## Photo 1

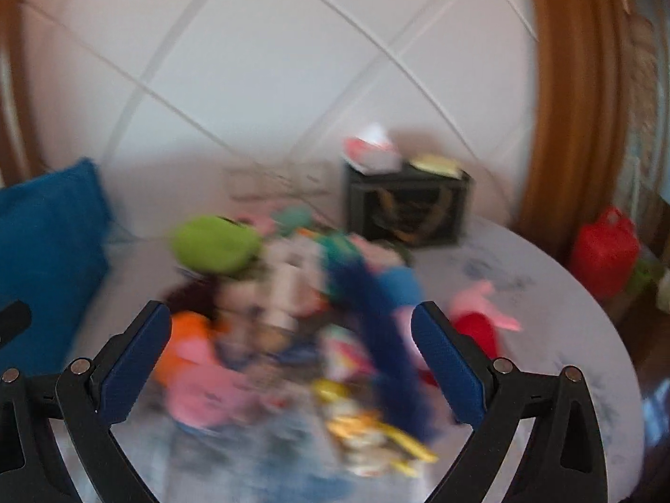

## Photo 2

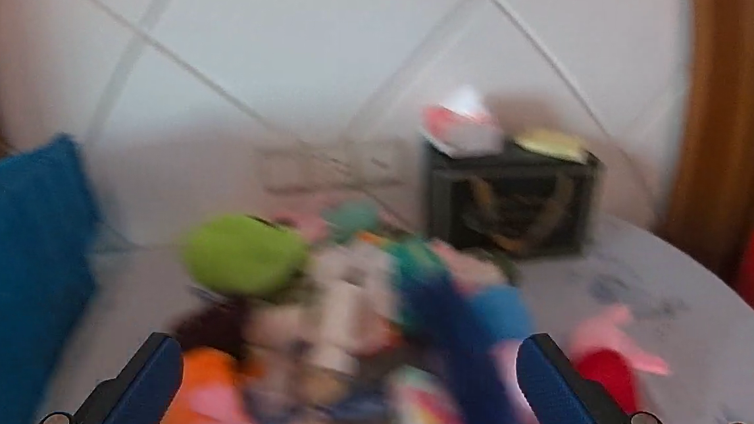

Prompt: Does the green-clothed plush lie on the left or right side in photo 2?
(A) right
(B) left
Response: B

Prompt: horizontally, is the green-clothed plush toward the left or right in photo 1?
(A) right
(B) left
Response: B

